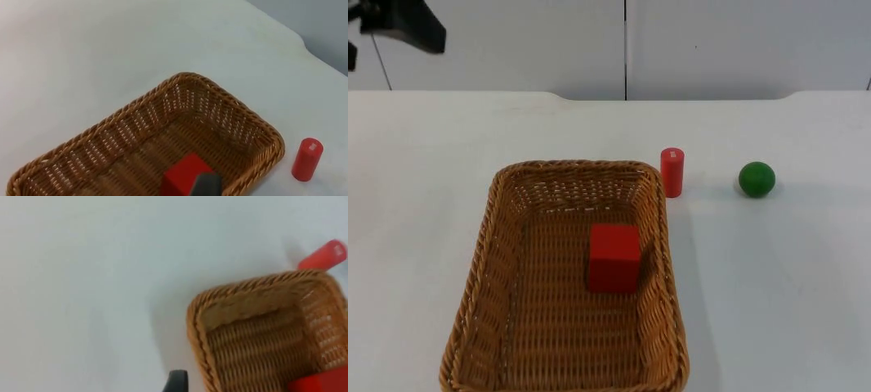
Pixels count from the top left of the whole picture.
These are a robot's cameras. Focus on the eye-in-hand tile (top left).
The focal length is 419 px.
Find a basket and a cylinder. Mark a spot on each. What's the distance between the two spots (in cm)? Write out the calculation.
Basket: at (75, 152), depth ≈ 50.6 cm
Cylinder: at (307, 159), depth ≈ 55.0 cm
Difference in the image plane ≈ 28.8 cm
Depth difference = 55.0 - 50.6 = 4.4 cm
Straight-line distance = sqrt(difference in the image plane^2 + depth difference^2) = sqrt(28.8^2 + 4.4^2) = 29.1 cm
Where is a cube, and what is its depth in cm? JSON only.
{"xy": [185, 180], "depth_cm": 48.2}
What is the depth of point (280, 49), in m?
0.796
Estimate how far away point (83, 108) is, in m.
0.628
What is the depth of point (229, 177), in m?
0.559
